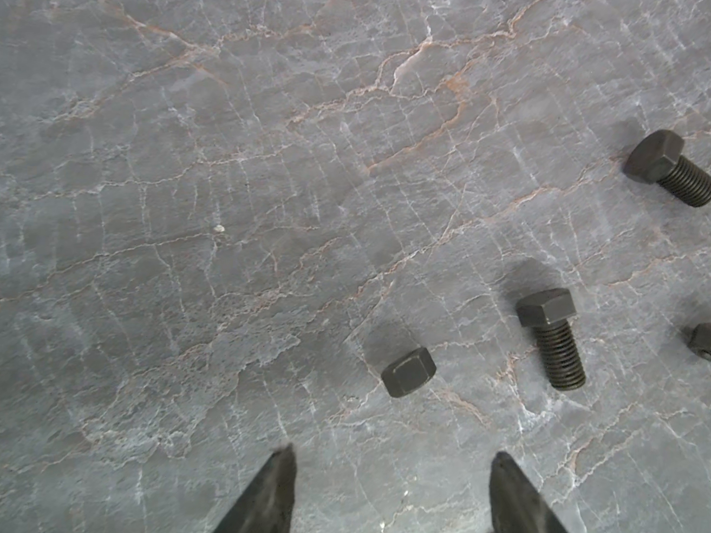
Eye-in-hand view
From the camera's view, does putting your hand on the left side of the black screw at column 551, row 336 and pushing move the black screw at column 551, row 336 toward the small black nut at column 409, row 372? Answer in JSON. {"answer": "no"}
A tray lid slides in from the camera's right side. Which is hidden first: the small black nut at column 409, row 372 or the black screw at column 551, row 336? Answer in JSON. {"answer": "the black screw"}
